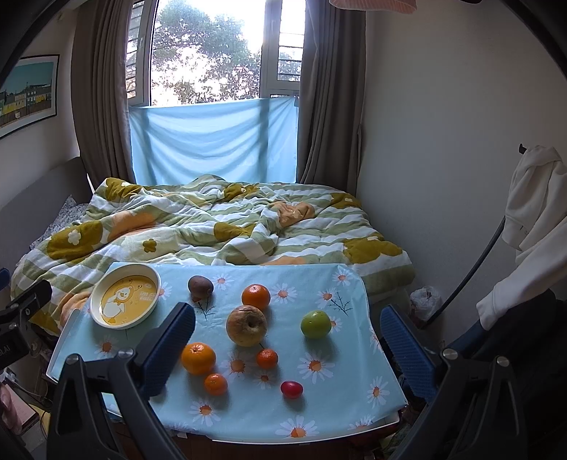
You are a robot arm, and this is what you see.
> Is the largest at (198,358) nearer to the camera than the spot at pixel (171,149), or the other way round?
The largest at (198,358).
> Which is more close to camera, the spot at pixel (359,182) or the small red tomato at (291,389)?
The small red tomato at (291,389).
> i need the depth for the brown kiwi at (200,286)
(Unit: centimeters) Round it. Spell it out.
Forty-three centimetres.
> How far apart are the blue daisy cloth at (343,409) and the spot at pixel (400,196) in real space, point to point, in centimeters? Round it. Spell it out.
One hundred five centimetres.
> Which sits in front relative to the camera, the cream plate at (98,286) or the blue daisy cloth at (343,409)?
The blue daisy cloth.
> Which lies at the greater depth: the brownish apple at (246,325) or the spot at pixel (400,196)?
The spot at pixel (400,196).
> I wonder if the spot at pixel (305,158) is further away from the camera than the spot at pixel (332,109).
Yes.
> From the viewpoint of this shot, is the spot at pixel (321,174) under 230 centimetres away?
Yes.
